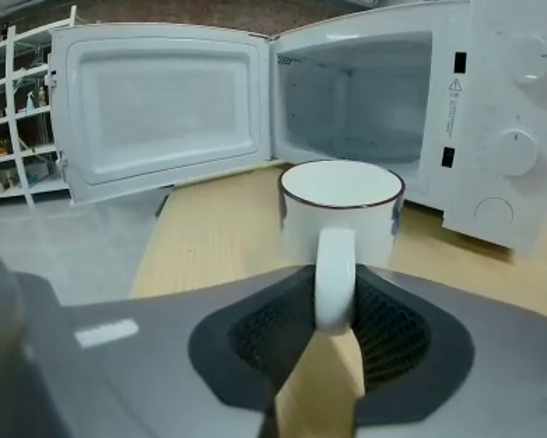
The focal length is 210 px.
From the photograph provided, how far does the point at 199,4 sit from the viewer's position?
1874 millimetres

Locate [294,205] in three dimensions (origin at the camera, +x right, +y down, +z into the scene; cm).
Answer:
(1.2, -0.8, 12.1)

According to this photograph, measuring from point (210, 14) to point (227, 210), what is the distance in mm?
3093

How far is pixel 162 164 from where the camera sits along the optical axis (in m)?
0.339

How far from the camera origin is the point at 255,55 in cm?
31.8

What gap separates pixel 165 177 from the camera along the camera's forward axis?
1.139 ft

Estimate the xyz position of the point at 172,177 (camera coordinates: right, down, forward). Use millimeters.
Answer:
(-170, -63, 354)

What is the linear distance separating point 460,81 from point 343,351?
10.02 inches

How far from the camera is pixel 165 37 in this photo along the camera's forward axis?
246mm

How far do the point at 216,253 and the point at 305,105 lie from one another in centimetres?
36.5

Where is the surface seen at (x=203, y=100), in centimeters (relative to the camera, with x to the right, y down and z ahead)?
(-12.8, -19.1, 32.8)

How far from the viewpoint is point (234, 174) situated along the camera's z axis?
0.415 m

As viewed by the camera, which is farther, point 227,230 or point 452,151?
point 227,230

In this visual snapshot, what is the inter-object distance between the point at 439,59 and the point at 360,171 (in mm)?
165

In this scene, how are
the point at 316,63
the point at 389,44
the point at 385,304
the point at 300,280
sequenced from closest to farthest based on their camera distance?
the point at 385,304 < the point at 300,280 < the point at 389,44 < the point at 316,63

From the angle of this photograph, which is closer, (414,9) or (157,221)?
(414,9)

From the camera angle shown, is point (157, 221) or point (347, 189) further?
point (157, 221)

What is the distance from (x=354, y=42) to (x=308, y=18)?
315.3 centimetres

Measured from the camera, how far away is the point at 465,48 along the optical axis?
101 mm

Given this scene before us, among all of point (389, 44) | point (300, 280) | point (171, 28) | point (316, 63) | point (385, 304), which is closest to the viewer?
point (385, 304)

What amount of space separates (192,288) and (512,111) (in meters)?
0.313

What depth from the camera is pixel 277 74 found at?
1.143ft

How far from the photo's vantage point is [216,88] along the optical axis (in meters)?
0.328
